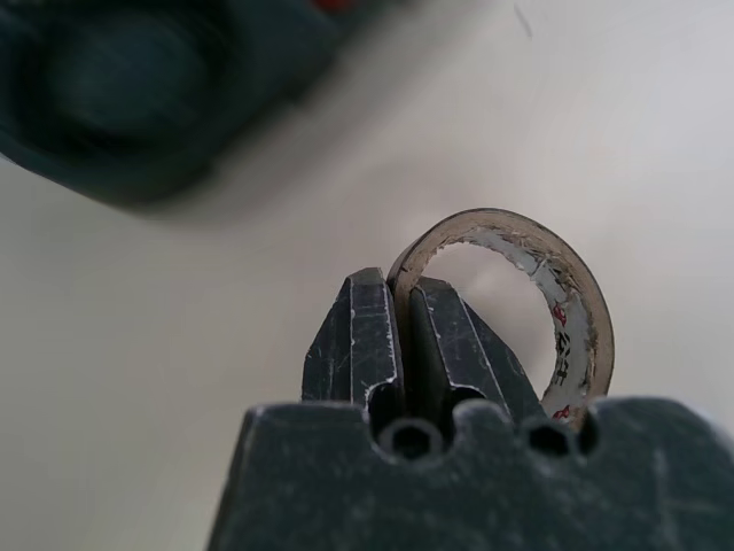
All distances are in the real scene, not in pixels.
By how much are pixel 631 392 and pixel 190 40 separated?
135 mm

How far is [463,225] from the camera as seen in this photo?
111 millimetres

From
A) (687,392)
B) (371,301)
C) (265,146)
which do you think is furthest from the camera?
(265,146)

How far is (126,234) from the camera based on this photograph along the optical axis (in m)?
0.12

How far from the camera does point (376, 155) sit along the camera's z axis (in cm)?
12.7

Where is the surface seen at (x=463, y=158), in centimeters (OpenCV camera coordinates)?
(2.8, -3.1, 12.5)

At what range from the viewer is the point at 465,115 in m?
0.13

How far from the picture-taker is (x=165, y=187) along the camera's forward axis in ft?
0.39

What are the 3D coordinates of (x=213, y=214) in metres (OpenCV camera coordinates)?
(-0.040, -0.016, 0.122)

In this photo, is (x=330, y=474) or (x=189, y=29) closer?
(x=330, y=474)

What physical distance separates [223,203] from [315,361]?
0.222 feet

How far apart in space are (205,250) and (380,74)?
72 mm

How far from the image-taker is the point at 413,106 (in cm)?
13.3

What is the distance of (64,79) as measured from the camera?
0.11m

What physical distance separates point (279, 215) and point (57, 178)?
52 mm

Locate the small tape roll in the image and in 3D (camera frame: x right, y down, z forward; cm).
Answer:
[588,310], at (4.8, 0.8, 9.7)

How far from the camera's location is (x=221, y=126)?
0.11 metres

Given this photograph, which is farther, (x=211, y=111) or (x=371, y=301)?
(x=211, y=111)
